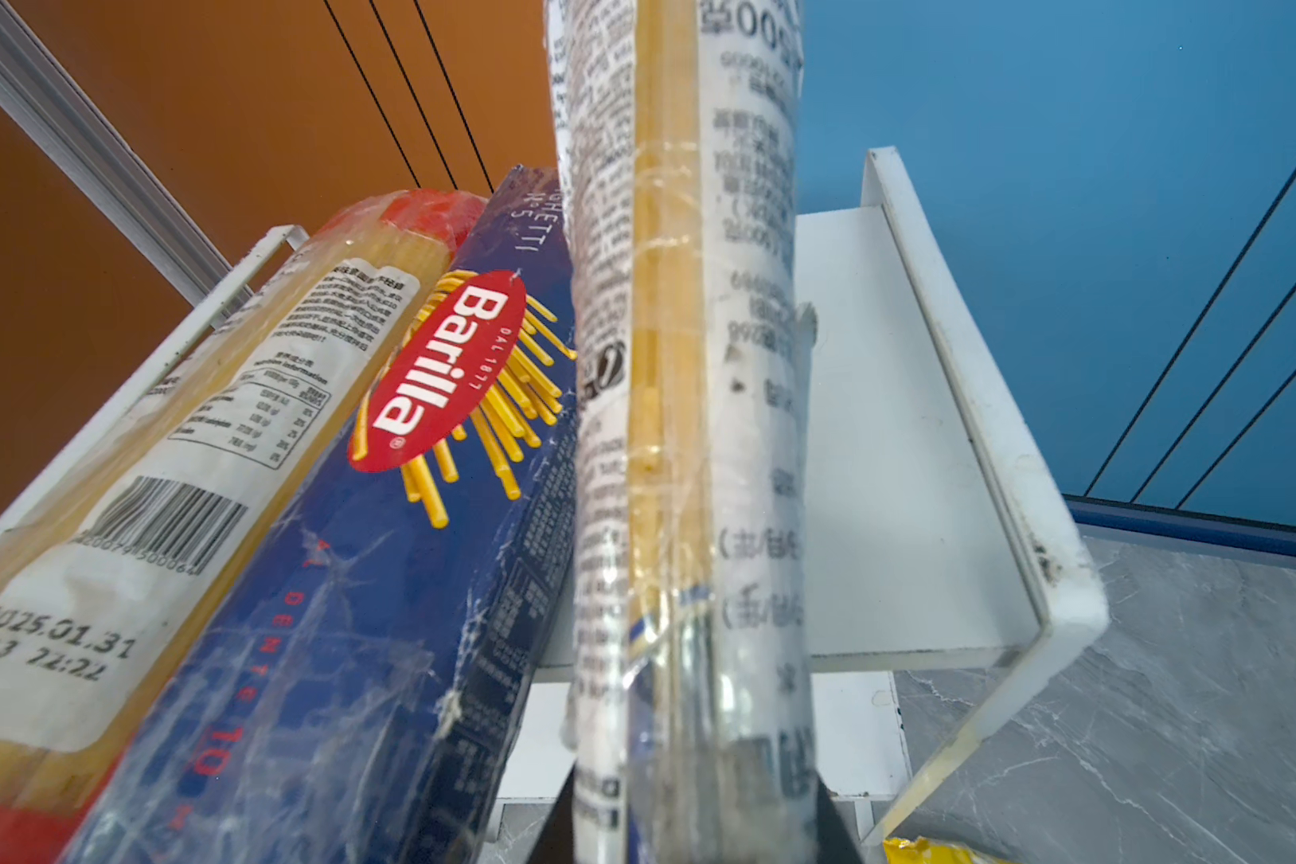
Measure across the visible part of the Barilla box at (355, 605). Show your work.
Actual size ≈ 6.3 cm
Edge pixels: (261, 547), (521, 707)
Apparent size = √((521 - 261)² + (707 - 547)²) = 305 px
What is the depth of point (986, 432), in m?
0.135
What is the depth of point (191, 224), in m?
0.575
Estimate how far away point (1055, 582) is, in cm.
10.9
